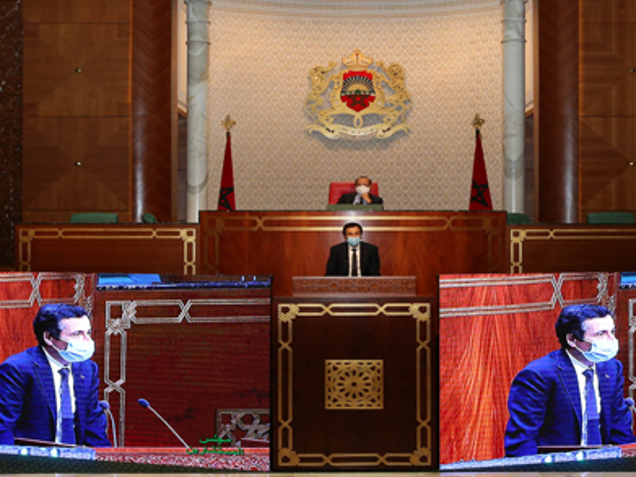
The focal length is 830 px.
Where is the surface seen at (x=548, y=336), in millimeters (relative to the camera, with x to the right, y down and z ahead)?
(1299, 549, 4601)

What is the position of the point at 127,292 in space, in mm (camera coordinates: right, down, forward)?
(-1092, 309, 4827)

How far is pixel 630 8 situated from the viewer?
8.42 metres

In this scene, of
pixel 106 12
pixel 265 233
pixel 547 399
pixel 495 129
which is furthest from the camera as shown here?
pixel 495 129

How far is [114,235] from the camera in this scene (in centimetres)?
736

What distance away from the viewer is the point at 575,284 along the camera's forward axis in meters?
4.62

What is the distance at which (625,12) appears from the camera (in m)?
8.43

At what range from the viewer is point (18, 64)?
8.65m

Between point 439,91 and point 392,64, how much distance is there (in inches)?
30.3

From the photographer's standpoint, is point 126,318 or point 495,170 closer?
point 126,318

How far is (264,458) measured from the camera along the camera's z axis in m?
4.58

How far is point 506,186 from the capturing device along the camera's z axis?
925 centimetres

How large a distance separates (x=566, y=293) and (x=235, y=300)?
1874 millimetres

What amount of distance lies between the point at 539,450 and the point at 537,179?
201 inches

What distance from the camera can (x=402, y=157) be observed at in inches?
455

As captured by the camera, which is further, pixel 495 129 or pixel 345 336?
pixel 495 129

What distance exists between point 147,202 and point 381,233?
289cm

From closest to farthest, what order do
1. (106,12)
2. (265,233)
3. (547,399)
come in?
(547,399)
(265,233)
(106,12)

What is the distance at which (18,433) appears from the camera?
492 cm

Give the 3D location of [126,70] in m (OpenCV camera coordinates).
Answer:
(-1.98, -1.73, 8.68)

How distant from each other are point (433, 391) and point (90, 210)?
17.1ft

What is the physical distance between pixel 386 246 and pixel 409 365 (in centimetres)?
264
